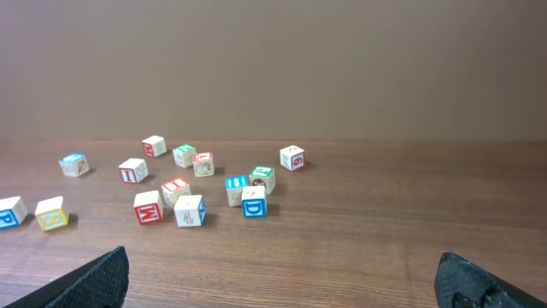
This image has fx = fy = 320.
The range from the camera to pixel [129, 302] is 313 millimeters.
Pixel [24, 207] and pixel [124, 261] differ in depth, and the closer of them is pixel [124, 261].
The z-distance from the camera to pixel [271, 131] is 645 millimeters.
